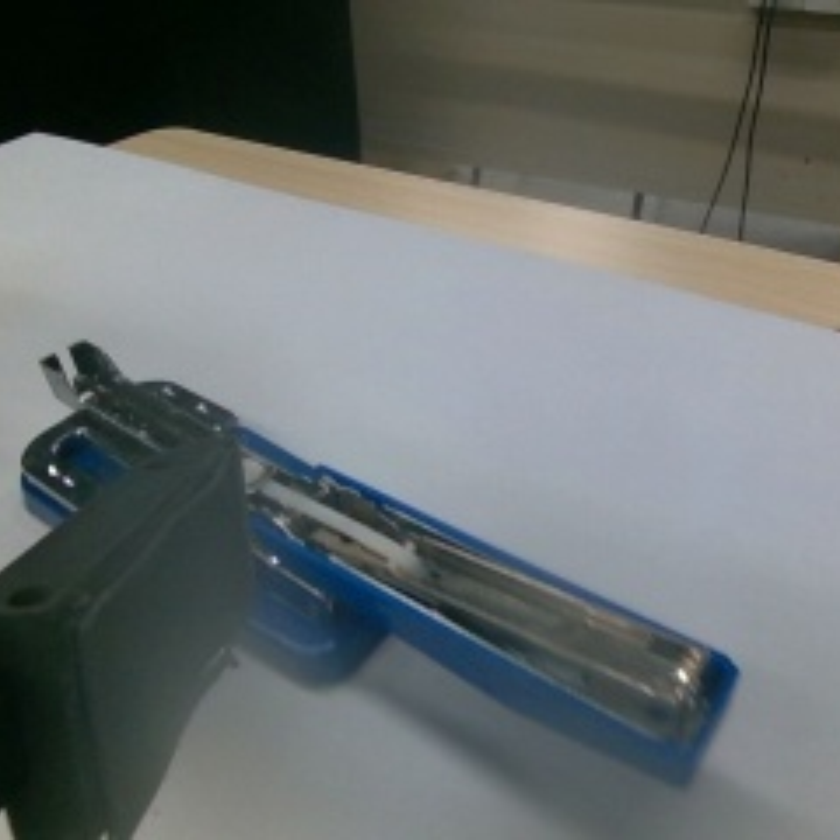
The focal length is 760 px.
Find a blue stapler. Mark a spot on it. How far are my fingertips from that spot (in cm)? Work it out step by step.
Where the fingertips would meet: pixel (569, 477), depth ≈ 11.2 cm
Blue stapler: pixel (369, 572), depth ≈ 16.8 cm
Forward = object depth - fingertip depth = 16.8 - 11.2 = 5.6 cm
Right of the fingertips ≈ -4.0 cm
Down from the fingertips ≈ 2.5 cm
Distance = √(forward² + right² + down²) = √(5.6² + (-4.0)² + 2.5²) = 7.3 cm
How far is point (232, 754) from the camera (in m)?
0.168
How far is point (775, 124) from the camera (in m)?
1.298
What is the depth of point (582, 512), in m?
0.224
